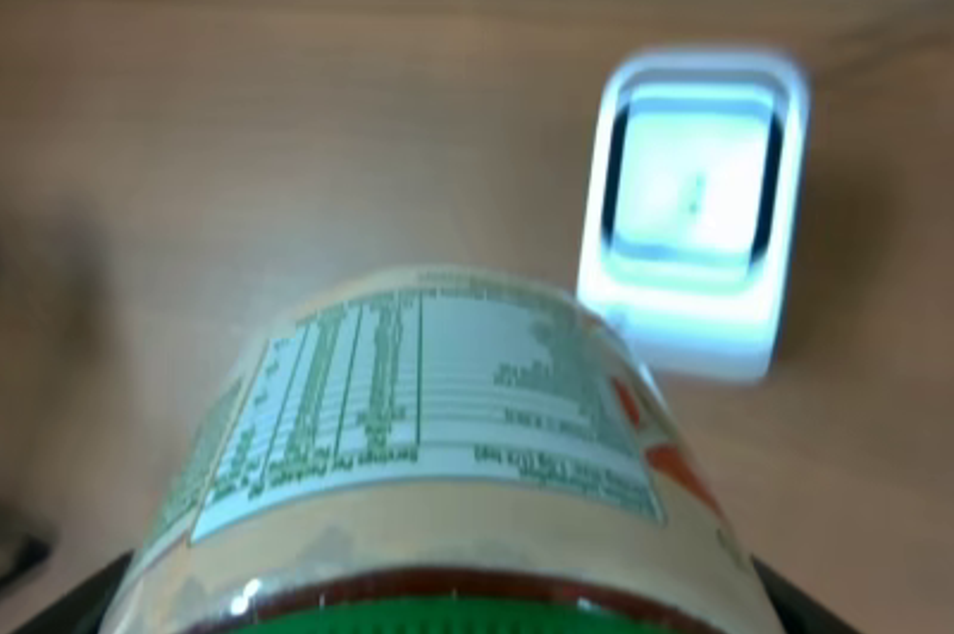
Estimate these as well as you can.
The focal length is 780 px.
If you crop this photo from the bottom edge upward, is the scanner the last of the two to be cut away, compared with the jar?
=> Yes
If the image is read out row by row starting from the top, is the jar reached before the scanner?
=> No
Judging sizes from this photo as if everything were the same distance away, would you overestimate or underestimate the size of the jar relative to the scanner?
=> Overestimate
If this photo were converted to a disparity image with closer points shown lighter, which would be lighter, the jar or the scanner?
=> The jar
Would it be wrong to deny that the jar is to the left of the scanner, from the camera's perspective?
=> Yes
If the scanner started tipping sideways toward the jar, which side of the scanner, right or left as the camera sees it, would need a brace?
=> Left
